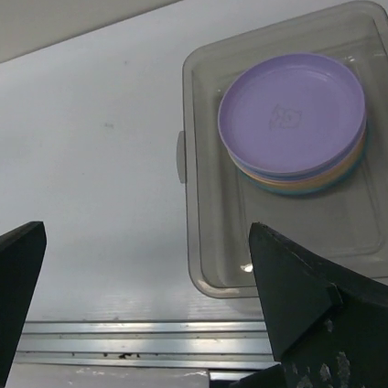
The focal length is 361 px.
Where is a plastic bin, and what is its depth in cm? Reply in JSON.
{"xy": [191, 198], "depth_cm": 50.8}
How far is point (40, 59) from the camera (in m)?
0.944
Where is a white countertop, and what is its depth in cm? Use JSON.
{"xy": [60, 151], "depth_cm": 77.1}
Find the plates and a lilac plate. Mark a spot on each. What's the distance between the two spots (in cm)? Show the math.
Plates: at (302, 187), depth ≈ 50.7 cm
Lilac plate: at (290, 113), depth ≈ 52.5 cm
Gap across the image ≈ 10.8 cm
Depth gap = 52.5 - 50.7 = 1.8 cm
Total distance = sqrt(gap across the image^2 + depth gap^2) = sqrt(10.8^2 + 1.8^2) = 10.9 cm
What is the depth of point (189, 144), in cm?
54.7
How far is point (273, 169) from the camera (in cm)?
50.0
